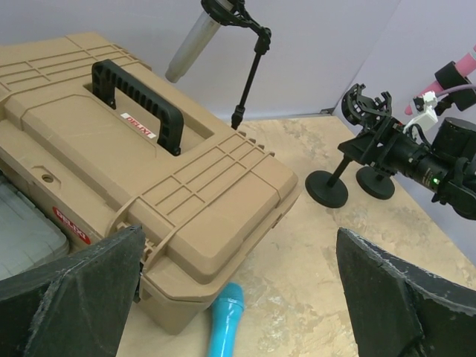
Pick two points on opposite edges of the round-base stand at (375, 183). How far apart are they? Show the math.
Actual size ≈ 10.9 cm
Opposite edges: (356, 173), (392, 193)
Apparent size = √((392 - 356)² + (193 - 173)²) = 41 px
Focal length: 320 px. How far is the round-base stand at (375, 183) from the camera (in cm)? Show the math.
Depth = focal length · actual size / apparent size = 320 · 10.9 / 41 = 85.1 cm
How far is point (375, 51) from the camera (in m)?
0.938
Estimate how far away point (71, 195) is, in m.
0.337
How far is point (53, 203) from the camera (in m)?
0.410
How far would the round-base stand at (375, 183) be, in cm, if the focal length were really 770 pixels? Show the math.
Depth = focal length · actual size / apparent size = 770 · 10.9 / 41 = 204.7 cm
